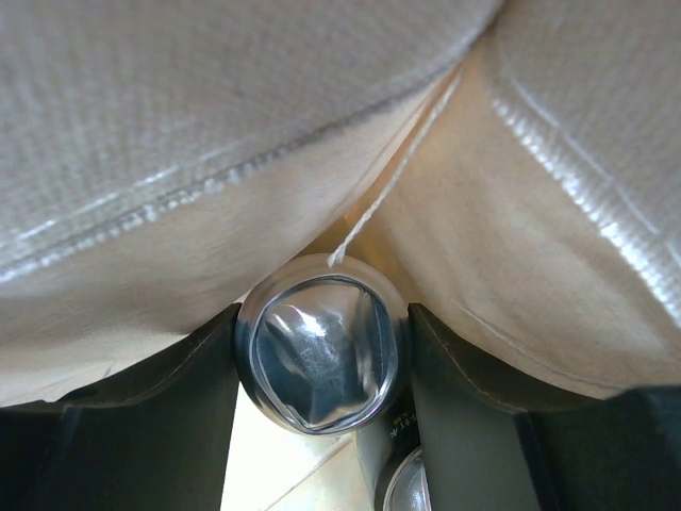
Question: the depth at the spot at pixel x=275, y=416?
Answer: Depth: 12.2 cm.

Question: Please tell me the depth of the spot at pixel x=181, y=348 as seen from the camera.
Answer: Looks like 10.1 cm.

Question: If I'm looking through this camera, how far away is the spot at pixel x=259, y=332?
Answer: Maybe 11.9 cm.

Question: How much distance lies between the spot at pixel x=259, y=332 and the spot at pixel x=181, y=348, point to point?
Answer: They're about 2.4 cm apart.

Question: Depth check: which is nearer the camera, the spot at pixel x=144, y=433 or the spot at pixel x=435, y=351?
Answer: The spot at pixel x=144, y=433 is closer.

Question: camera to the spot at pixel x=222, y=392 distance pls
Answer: Roughly 11.2 cm from the viewpoint.

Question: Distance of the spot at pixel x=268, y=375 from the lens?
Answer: I'd estimate 12.1 cm.

